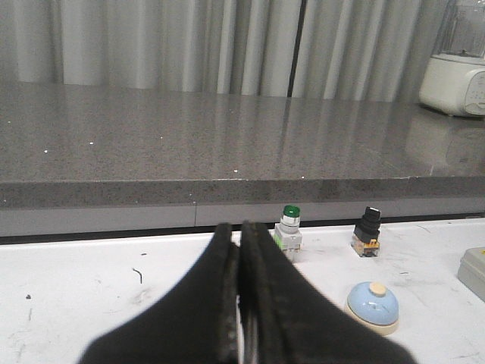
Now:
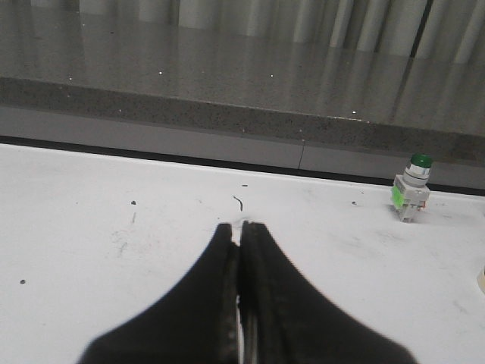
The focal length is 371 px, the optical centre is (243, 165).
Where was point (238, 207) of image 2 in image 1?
[138, 279]
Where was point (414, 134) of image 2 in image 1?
[287, 184]
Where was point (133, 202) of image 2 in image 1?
[28, 297]
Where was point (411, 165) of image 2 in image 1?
[284, 216]
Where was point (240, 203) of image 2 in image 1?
[140, 275]
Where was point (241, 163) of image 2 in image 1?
[139, 230]
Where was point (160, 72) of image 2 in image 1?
[45, 150]
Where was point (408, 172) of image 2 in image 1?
[282, 222]
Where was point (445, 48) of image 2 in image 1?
[315, 87]
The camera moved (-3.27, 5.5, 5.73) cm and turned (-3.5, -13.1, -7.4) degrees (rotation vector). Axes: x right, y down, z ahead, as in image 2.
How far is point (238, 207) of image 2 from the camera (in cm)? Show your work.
Same point in image 1: (138, 279)
Lens distortion: small
Corrected for the turn = (138, 279) rotated by (3.5, 13.1, 7.4) degrees = (215, 242)
Disparity in y = 242 − 207 = 35 px
Pixels from centre = 242 − 165 = 77 px
Depth = (focal length × move down − pixels from centre × move ahead) / disparity = (371 × 5.5 − 77 × 5.73) / 35 = (2040.5 − 441.21) / 35 = 1599.29 / 35 = 45.7 cm
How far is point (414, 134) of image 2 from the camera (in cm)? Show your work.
Same point in image 1: (287, 184)
Lens distortion: small
Corrected for the turn = (287, 184) rotated by (3.5, 13.1, 7.4) degrees = (375, 173)
Disparity in x = 375 − 414 = -39 px
Pixels from centre = 375 − 243 = 132 px
Depth = (focal length × move right − pixels from centre × move ahead) / disparity = (371 × (-3.27) − 132 × 5.73) / (-39) = (-1213.17 − 756.36) / (-39) = -1969.53 / (-39) = 50.5 cm
